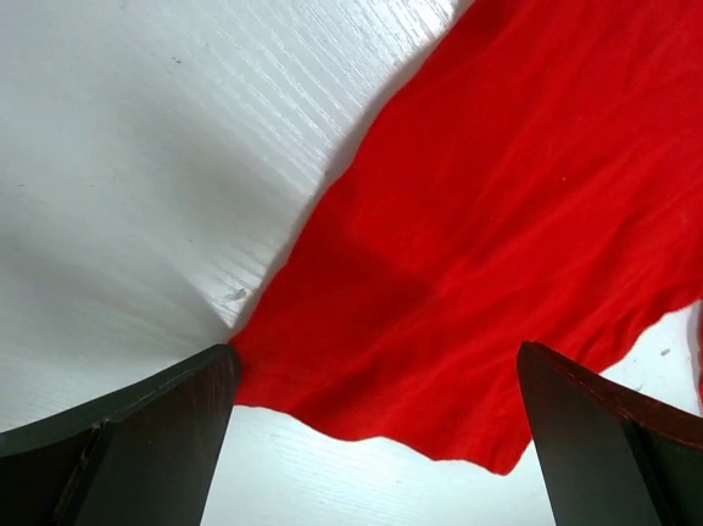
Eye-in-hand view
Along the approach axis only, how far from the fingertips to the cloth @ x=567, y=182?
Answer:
5.0 cm
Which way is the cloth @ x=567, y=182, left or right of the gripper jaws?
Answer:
right
